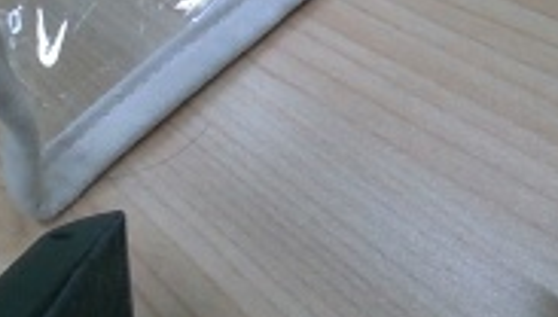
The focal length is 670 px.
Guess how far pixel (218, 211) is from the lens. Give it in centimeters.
11.7 centimeters
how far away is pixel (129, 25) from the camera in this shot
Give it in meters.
0.142 meters
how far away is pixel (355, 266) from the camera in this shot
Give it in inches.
4.3 inches
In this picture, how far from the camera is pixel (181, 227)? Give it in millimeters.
115 millimeters
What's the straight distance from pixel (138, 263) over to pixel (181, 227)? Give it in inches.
0.4 inches
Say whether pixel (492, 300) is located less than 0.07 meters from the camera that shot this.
no
